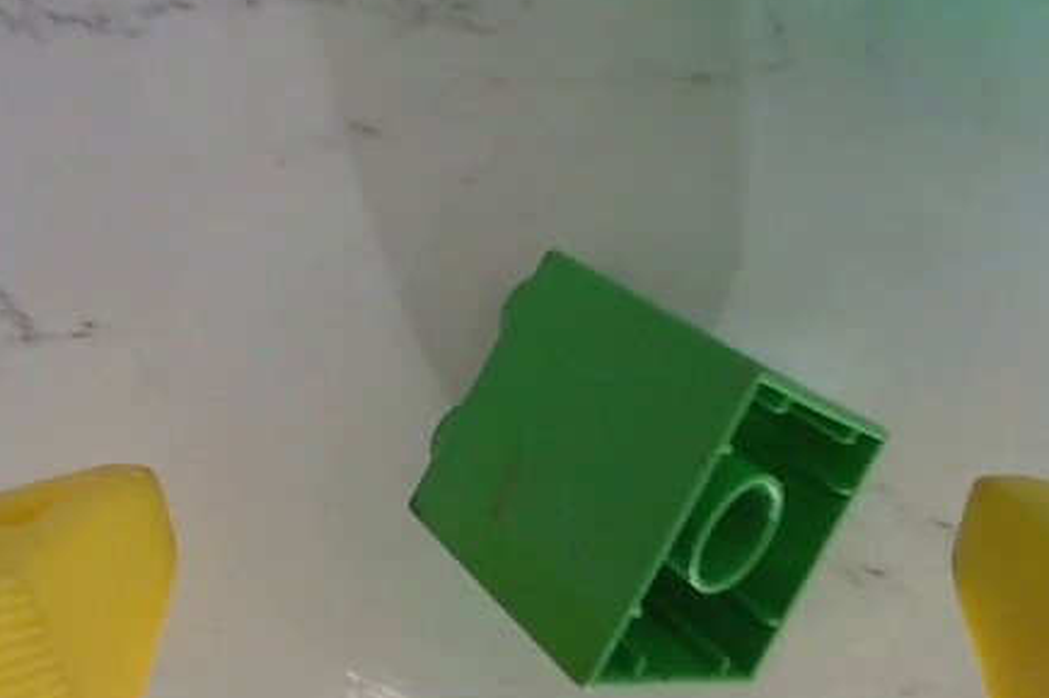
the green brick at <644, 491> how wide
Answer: about 4.1 centimeters
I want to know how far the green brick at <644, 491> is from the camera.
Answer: about 8.4 centimeters
